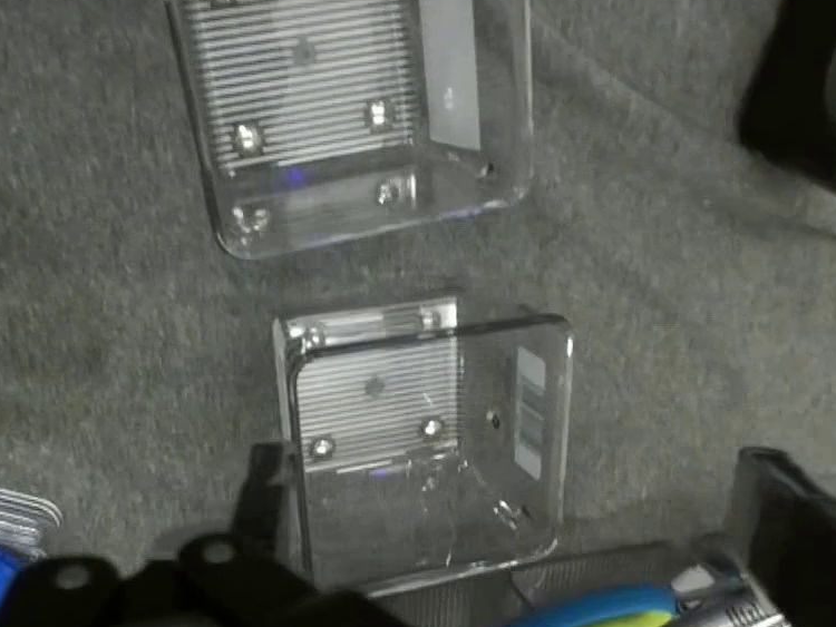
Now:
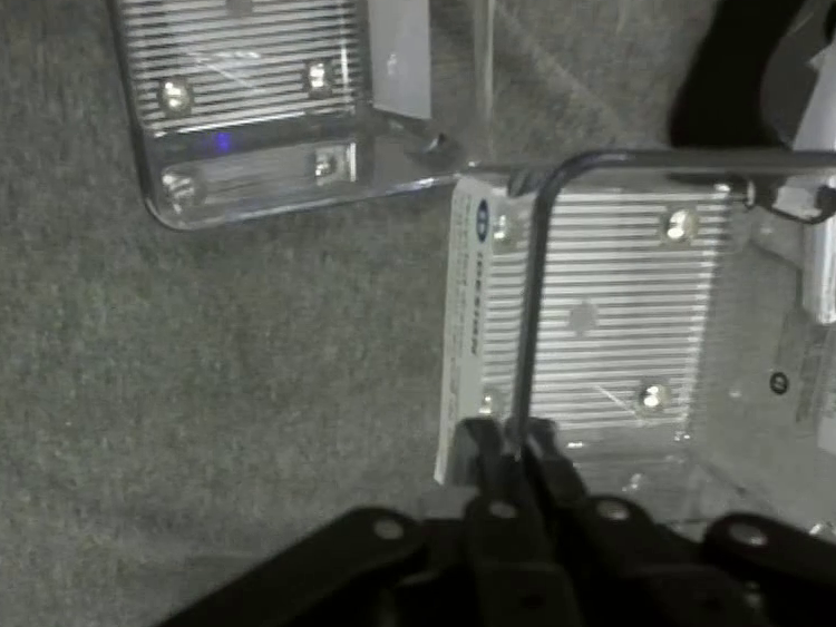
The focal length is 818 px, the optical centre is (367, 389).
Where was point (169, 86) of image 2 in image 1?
[243, 129]
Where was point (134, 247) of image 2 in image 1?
[222, 274]
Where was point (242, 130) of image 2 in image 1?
[310, 166]
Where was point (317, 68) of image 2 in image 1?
[377, 106]
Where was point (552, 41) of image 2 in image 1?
[609, 54]
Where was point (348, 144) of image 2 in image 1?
[408, 174]
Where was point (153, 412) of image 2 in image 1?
[244, 422]
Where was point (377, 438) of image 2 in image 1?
[455, 441]
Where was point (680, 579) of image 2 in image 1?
on the gripper
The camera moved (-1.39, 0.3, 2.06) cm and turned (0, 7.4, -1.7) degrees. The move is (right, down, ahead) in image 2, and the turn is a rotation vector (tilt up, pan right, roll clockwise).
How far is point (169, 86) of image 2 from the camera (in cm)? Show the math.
In image 1: (243, 129)
Lens distortion: small
Without the rotation = (243, 129) rotated by (0, -7.4, 1.7) degrees = (140, 116)
Parallax in y = 116 - 86 = 30 px
Pixels from centre = 116 - 389 = -273 px
Depth = (focal length · move down - pixels from centre · move ahead) / parallax = (818 · 0.3 - (-273) · 2.06) / 30 = (245.4 - (-562.38)) / 30 = 807.78 / 30 = 26.9 cm
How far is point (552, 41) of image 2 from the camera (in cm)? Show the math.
In image 1: (609, 54)
Lens distortion: small
Without the rotation = (609, 54) rotated by (0, -7.4, 1.7) degrees = (507, 70)
Parallax in x = 507 - 552 = -45 px
Pixels from centre = 507 - 367 = 140 px
Depth = (focal length · move right - pixels from centre · move ahead) / parallax = (818 · (-1.39) - 140 · 2.06) / (-45) = (-1137.02 - 288.4) / (-45) = -1425.42 / (-45) = 31.7 cm
